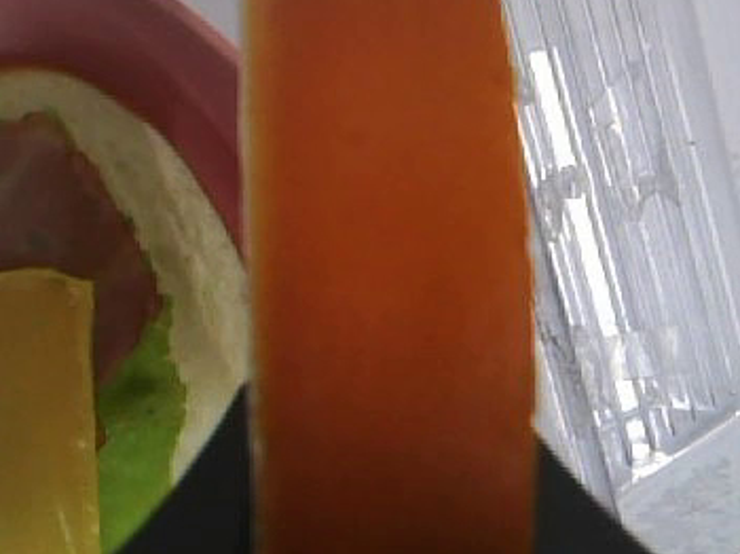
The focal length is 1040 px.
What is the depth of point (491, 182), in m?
0.072
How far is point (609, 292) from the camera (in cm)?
31.9
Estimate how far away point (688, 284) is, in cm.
34.2
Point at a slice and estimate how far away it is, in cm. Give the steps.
Position in the image: (385, 191)
Opposite edges: (254, 314), (528, 307)
Size in pixels = sqrt((528 - 254)^2 + (314 - 307)^2) = 274 px
Physical size: about 1.9 cm
Depth = focal length * physical size / size in pixels = 1040 * 1.9 / 274 = 7.2 cm
